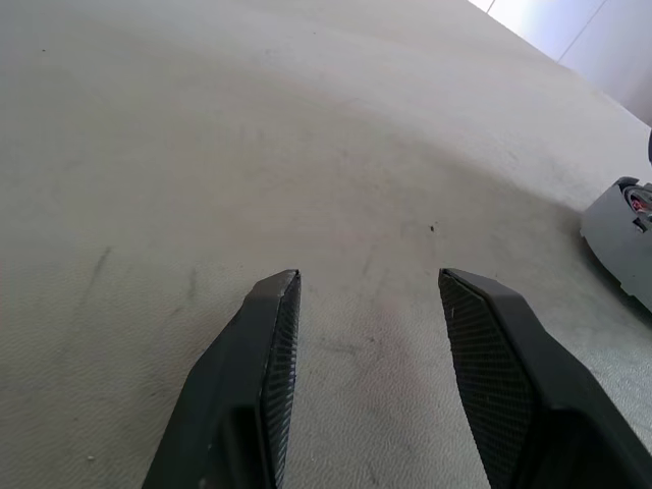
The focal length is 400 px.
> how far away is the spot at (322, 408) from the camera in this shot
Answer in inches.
3.8
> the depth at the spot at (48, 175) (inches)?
4.6
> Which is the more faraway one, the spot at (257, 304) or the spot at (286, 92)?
spot at (286, 92)
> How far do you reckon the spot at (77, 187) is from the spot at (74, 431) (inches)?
2.8
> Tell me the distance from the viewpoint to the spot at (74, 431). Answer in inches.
3.2
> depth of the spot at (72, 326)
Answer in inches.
3.7
